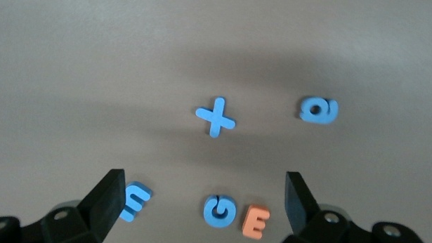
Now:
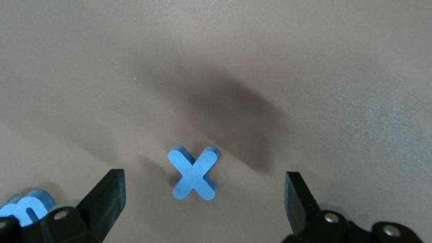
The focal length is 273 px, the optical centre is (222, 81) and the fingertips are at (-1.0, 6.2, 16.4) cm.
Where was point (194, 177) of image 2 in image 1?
[217, 118]
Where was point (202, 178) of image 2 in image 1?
[222, 117]
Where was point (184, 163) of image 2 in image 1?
[207, 113]
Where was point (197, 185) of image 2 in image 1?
[222, 122]
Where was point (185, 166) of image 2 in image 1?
[209, 115]
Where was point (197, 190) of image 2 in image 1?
[224, 126]
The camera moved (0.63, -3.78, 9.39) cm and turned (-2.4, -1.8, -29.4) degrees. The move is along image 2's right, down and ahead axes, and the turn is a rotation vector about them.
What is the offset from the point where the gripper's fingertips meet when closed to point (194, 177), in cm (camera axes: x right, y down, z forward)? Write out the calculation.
Same point in image 1: (217, 118)
Lens distortion: small
With the camera's turn undone = (217, 118) rotated by (2.4, 1.8, 29.4) degrees = (211, 102)
Parallax in y = 102 - 177 = -75 px
Pixels from centre = 102 - 81 = 21 px
Depth = (focal length * move down - pixels from centre * move ahead) / parallax = (273 * (-3.78) - 21 * 9.39) / (-75) = (-1031.94 - 197.19) / (-75) = -1229.13 / (-75) = 16.4 cm
Right of the camera = (x - centre x) * depth / focal length = (194 - 222) * 16.4 / 273 = -1.7 cm
Down from the camera = (y - centre y) * depth / focal length = (177 - 81) * 16.4 / 273 = 5.8 cm
From the fingertips = (right, down, depth) - fingertips = (-1.7, 5.8, 16.4) - (-1.0, 6.2, 16.4) = (-0.7, -0.4, 0.0) cm
Between the fingers? yes
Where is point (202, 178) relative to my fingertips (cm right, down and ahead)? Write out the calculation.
Same point in image 1: (222, 117)
Lens distortion: small
With the camera's turn undone = (222, 117) rotated by (2.4, 1.8, 29.4) degrees = (215, 103)
Parallax in y = 103 - 178 = -75 px
Pixels from centre = 103 - 81 = 22 px
Depth = (focal length * move down - pixels from centre * move ahead) / parallax = (273 * (-3.78) - 22 * 9.39) / (-75) = (-1031.94 - 206.58) / (-75) = -1238.52 / (-75) = 16.5 cm
Right of the camera = (x - centre x) * depth / focal length = (202 - 222) * 16.5 / 273 = -1.2 cm
Down from the camera = (y - centre y) * depth / focal length = (178 - 81) * 16.5 / 273 = 5.9 cm
From the fingertips = (right, down, depth) - fingertips = (-1.2, 5.9, 16.5) - (-1.0, 6.2, 16.4) = (-0.2, -0.3, 0.1) cm
Between the fingers? yes
